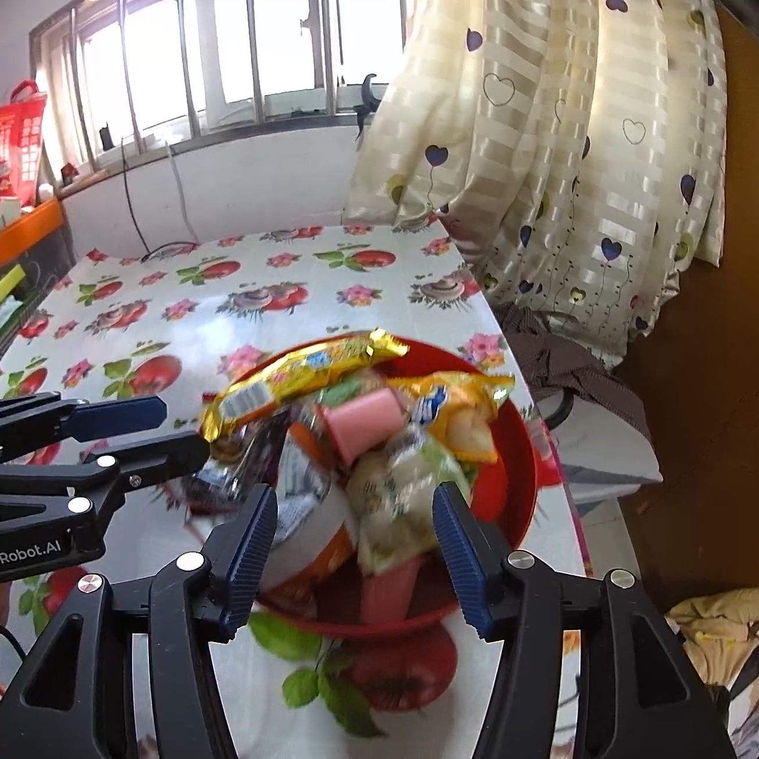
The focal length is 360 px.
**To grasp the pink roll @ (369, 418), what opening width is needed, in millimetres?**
~28 millimetres

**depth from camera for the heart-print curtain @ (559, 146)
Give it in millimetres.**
~450 millimetres

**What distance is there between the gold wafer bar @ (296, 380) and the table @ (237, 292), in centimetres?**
~31.5 centimetres

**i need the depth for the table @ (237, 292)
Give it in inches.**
~18.2 inches

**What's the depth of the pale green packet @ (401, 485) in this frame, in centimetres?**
~17.2 centimetres

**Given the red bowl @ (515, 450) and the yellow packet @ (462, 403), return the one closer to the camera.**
The yellow packet

